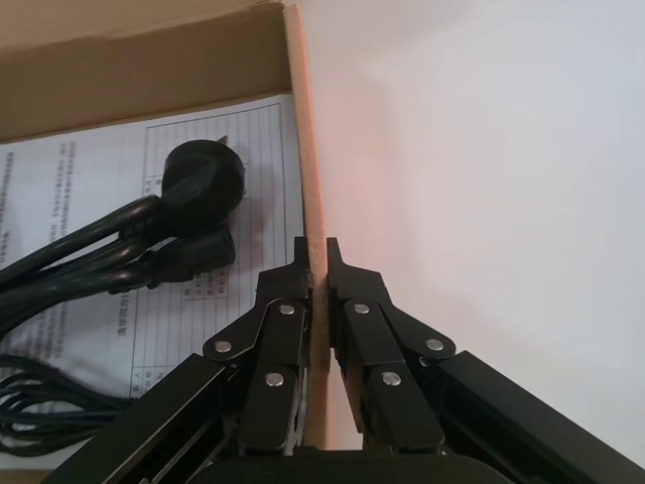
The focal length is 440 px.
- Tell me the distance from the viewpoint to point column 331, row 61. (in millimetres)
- around 221 mm
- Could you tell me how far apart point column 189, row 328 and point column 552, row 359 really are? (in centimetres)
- around 15.1 cm
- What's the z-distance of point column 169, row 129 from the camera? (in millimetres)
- around 214 mm
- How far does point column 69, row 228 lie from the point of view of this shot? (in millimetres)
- around 206 mm
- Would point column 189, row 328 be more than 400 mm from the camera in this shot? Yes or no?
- no
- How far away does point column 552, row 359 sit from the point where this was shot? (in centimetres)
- around 18.2 cm
